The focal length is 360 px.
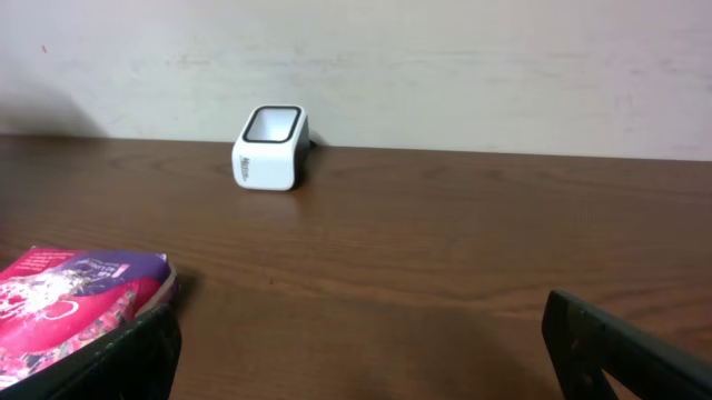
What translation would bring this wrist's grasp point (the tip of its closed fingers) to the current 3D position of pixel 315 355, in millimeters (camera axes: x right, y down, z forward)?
(-29, 86, 182)

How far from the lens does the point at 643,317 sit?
294mm

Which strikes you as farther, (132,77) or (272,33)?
(132,77)

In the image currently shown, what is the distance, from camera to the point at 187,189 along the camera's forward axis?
1.692ft

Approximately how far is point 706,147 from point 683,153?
27 millimetres

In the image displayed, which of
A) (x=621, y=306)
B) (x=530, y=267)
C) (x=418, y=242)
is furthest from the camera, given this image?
(x=418, y=242)

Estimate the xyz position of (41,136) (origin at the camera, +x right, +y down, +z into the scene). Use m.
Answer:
(-0.632, -0.127, 0.727)

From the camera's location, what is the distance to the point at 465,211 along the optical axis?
439 mm

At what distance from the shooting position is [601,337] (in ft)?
0.243

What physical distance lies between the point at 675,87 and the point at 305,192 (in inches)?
20.86

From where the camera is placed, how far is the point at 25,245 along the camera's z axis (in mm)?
412

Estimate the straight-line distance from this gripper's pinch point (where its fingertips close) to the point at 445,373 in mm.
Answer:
200

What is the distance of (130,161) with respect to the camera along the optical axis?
0.604m

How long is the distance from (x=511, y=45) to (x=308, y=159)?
342 mm

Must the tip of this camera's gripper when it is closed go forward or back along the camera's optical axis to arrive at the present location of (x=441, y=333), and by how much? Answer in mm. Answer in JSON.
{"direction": "forward", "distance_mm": 194}

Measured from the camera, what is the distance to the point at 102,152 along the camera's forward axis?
642 mm

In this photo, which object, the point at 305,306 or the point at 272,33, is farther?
the point at 272,33

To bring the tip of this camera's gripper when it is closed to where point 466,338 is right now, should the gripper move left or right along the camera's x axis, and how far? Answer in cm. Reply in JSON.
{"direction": "right", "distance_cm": 9.0}

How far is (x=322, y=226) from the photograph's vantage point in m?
0.424

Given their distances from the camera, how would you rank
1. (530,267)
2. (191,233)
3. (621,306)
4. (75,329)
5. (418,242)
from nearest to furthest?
(75,329)
(621,306)
(530,267)
(418,242)
(191,233)

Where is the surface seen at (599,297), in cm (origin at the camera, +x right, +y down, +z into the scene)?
(21.7, 8.7, 31.5)

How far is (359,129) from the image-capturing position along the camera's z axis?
608mm

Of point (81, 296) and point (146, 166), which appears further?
point (146, 166)

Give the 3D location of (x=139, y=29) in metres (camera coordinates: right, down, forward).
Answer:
(-0.351, -0.279, 0.589)

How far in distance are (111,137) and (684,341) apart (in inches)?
34.71

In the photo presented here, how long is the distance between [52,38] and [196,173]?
0.378 meters

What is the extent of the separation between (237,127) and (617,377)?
2.145 ft
